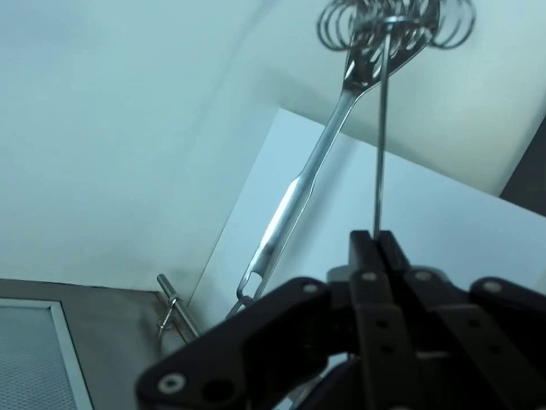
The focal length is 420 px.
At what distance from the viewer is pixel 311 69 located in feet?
1.568

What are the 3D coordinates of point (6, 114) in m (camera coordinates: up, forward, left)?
(0.072, 0.342, 0.211)

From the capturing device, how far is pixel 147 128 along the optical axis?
0.404 metres

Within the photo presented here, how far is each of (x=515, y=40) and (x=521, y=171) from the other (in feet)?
0.877

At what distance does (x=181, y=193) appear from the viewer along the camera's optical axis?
0.450 m

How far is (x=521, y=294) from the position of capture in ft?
0.367

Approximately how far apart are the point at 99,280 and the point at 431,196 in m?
0.338

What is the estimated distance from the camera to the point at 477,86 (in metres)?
0.663

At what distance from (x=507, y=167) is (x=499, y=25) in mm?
291

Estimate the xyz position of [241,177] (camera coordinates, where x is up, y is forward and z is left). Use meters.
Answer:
(0.031, 0.482, 0.036)

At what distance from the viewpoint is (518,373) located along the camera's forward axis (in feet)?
0.251

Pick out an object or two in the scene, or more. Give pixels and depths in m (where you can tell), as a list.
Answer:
- slotted spatula (294, 194): 0.330 m
- stem (382, 114)

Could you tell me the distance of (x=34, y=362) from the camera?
0.322 metres

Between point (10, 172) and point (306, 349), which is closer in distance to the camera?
point (306, 349)

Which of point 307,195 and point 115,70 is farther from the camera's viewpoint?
point 115,70

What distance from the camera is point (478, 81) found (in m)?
0.659

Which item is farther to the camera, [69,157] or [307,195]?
[69,157]

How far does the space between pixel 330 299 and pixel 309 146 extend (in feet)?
1.041
